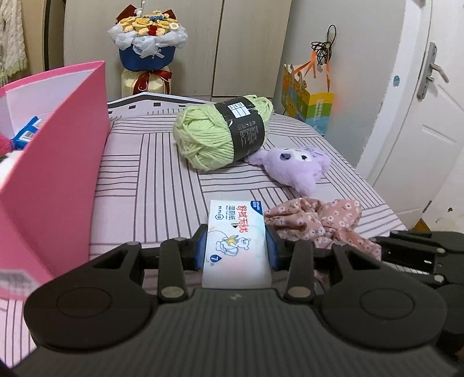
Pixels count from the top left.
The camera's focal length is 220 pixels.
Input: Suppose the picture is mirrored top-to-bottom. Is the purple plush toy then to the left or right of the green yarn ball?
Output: right
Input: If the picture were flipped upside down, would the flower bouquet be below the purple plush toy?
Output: yes
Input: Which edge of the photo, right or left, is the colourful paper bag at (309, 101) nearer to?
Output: right
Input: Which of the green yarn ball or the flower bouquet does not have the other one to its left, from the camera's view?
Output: the flower bouquet
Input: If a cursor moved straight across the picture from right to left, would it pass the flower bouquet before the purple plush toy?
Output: no
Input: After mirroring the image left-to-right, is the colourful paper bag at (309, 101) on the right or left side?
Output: left
